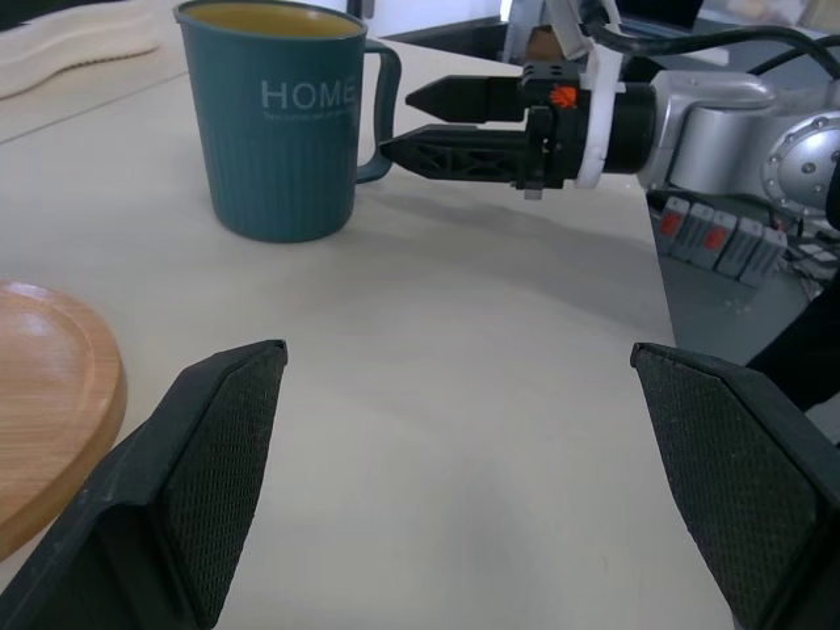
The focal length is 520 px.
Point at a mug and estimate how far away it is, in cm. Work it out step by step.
Position in the image: (282, 133)
Endpoints: (197, 121), (358, 121)
Size in the image = 358 - 197 = 161 px
True size: about 7.2 cm
Depth = focal length * true size / size in the image = 520 * 7.2 / 161 = 23.3 cm
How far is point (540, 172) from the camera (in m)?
0.260
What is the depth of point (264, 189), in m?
0.238
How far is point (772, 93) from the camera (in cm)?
24.4
